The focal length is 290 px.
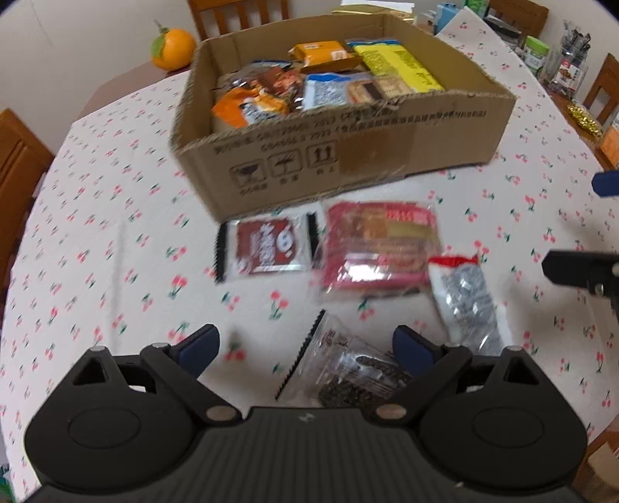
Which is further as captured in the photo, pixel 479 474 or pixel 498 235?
pixel 498 235

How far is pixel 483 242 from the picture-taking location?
18.6 centimetres

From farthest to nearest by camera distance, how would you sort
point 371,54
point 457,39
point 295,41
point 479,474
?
1. point 457,39
2. point 295,41
3. point 371,54
4. point 479,474

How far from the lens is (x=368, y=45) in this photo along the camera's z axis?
0.274 meters

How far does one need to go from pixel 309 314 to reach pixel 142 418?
0.130 m

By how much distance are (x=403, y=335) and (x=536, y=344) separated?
0.119 meters

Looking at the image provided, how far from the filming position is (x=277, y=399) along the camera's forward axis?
153 millimetres

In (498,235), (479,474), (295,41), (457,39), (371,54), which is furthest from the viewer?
(457,39)

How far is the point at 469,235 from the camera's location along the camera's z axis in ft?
0.624

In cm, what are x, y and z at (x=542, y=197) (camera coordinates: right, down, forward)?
(22.5, -5.9, 20.0)

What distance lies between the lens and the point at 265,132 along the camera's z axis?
14.9 centimetres

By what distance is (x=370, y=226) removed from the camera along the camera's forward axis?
0.572 ft

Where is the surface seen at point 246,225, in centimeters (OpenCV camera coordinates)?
(-4.3, -2.5, 20.4)

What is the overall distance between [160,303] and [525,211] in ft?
0.996

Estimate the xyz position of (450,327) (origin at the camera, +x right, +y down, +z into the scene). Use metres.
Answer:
(0.084, 0.040, 0.151)

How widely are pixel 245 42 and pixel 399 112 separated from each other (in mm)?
260

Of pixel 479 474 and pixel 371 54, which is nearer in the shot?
pixel 479 474

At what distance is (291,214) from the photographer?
0.209 m

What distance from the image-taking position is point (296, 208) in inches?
8.33

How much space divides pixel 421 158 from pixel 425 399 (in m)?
0.184

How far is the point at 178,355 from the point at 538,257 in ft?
0.820

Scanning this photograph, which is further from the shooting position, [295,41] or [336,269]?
[295,41]

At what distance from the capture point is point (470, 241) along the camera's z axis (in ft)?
0.615
